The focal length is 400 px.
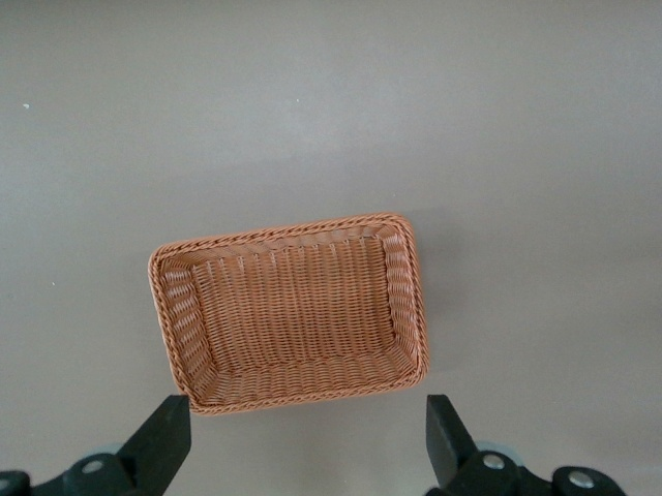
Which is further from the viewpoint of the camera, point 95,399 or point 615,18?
point 95,399

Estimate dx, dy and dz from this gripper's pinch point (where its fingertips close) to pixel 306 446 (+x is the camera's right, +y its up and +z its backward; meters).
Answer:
(-0.033, -0.241, -0.456)

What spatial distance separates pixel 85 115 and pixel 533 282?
66.8 centimetres

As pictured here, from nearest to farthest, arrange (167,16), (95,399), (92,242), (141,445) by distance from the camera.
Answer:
(141,445) → (167,16) → (92,242) → (95,399)

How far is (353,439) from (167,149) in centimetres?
50.8

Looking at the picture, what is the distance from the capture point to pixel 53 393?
599 millimetres

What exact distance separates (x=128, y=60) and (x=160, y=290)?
0.307 meters

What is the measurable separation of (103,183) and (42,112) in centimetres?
11.9

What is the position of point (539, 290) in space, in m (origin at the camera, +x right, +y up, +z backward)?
(0.302, -0.057, -0.586)

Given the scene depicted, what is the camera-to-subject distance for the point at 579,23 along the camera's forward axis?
1.724 ft

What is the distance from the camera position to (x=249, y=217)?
1.842 ft

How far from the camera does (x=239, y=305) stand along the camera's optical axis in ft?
1.892

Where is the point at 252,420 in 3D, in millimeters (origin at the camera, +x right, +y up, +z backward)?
(-125, -257, -612)

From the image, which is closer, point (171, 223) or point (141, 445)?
point (141, 445)

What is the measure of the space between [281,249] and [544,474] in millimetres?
552

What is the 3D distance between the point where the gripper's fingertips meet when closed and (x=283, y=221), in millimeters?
417

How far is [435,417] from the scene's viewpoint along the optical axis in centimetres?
13.3

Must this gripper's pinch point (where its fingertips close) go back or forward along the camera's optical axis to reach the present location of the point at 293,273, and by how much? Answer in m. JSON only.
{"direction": "forward", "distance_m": 0.405}

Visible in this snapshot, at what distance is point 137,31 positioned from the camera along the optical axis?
51.7 centimetres

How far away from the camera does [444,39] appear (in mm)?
526

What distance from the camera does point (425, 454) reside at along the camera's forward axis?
2.052 feet

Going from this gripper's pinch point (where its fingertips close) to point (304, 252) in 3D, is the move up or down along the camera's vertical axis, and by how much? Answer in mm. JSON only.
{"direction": "up", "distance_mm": 62}

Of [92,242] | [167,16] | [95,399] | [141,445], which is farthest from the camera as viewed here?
[95,399]

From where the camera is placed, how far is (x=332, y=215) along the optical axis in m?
0.564

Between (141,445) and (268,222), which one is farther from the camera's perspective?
(268,222)

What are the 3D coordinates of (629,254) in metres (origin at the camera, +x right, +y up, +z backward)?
(0.430, -0.003, -0.579)

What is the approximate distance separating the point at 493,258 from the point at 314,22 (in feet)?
1.331
